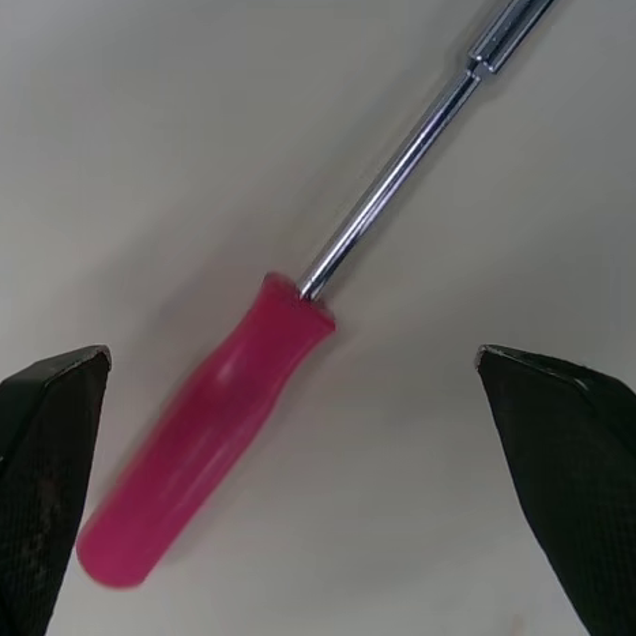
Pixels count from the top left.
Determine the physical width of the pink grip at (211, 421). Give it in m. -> about 0.020 m
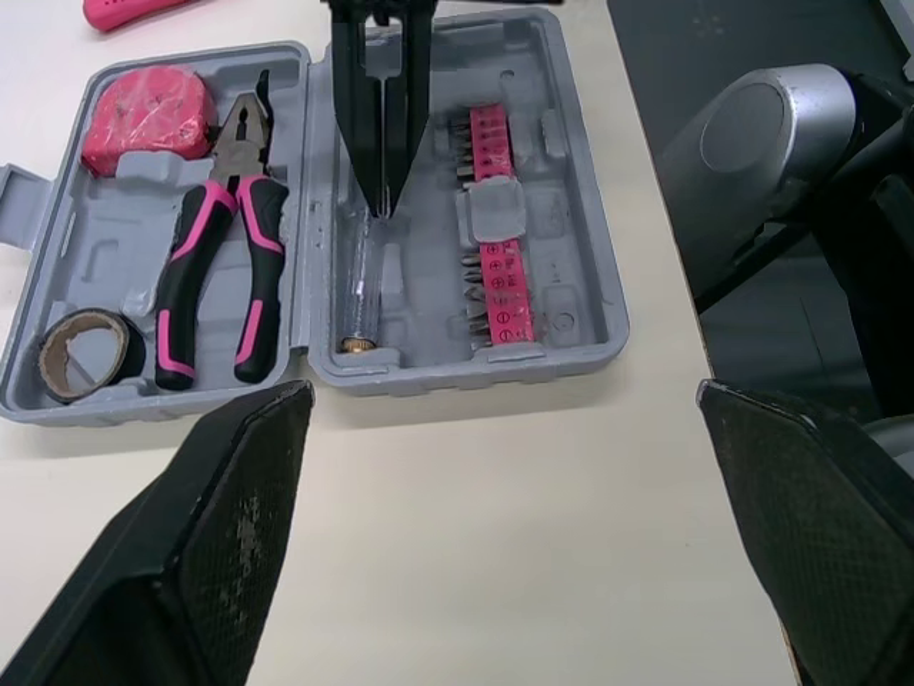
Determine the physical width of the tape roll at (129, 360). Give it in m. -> about 0.039 m
